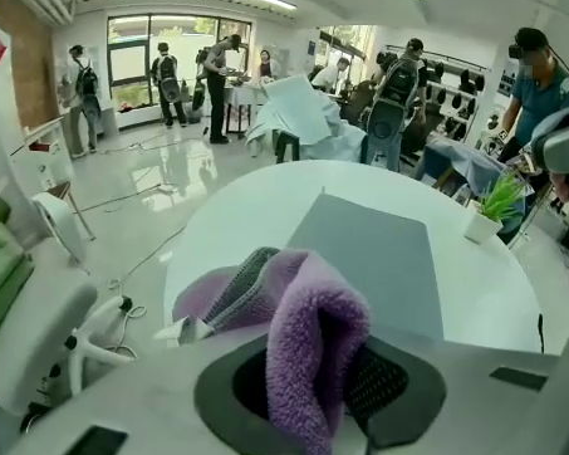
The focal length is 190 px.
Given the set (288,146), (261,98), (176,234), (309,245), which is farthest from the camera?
(261,98)

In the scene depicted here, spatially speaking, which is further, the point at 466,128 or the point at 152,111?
the point at 152,111

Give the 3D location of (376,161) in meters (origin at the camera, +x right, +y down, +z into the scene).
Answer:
(1.346, -0.994, 2.513)

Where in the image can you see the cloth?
(310,351)

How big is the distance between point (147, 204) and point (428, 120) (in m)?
3.460

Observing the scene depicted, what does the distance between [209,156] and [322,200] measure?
7.491ft

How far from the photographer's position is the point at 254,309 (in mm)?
111

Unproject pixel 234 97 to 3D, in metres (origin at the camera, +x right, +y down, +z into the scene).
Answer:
(-0.691, -1.667, 2.158)

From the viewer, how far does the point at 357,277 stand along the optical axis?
15.3 centimetres

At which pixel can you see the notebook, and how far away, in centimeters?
(369, 260), 16.7 centimeters

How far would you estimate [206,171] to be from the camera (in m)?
1.828

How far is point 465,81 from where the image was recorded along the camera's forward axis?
1.655 meters

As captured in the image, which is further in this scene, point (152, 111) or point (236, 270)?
point (152, 111)

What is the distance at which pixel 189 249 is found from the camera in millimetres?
184

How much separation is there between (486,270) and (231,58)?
613.2 cm

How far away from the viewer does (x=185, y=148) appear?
2.330 m

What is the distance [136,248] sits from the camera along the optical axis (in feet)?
3.372

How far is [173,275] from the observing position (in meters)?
0.160

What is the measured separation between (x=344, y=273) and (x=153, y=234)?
1318 mm
